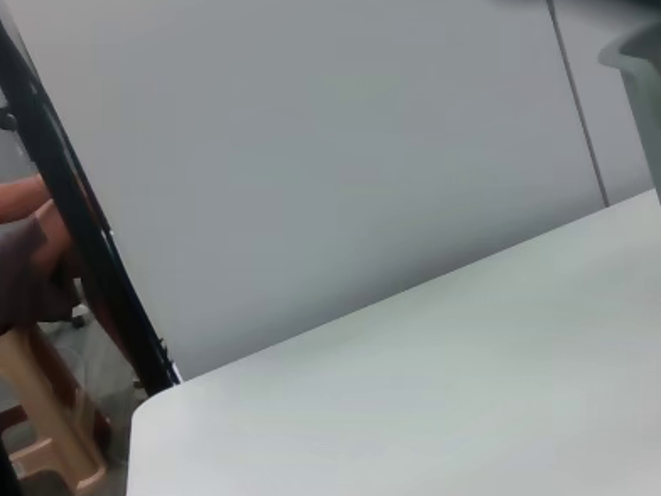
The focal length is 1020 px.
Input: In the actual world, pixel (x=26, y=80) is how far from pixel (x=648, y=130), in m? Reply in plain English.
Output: As the crow flies, pixel (x=26, y=80) to pixel (x=648, y=130) is 0.890 m.
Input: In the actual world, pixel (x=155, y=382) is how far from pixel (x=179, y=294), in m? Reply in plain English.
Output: As the crow flies, pixel (x=155, y=382) to pixel (x=179, y=294) is 0.453 m.
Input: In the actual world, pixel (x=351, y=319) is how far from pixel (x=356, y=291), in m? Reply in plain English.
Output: As the crow flies, pixel (x=351, y=319) to pixel (x=356, y=291) is 0.051 m.
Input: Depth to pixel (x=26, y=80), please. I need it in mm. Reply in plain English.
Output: In camera coordinates, pixel (x=26, y=80) has a depth of 1187 mm.
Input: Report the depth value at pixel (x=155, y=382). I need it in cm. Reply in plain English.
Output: From where the picture was taken, pixel (x=155, y=382) is about 128.0 cm away.
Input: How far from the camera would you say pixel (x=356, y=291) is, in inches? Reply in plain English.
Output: Pixel (x=356, y=291) is at a depth of 34.0 in.
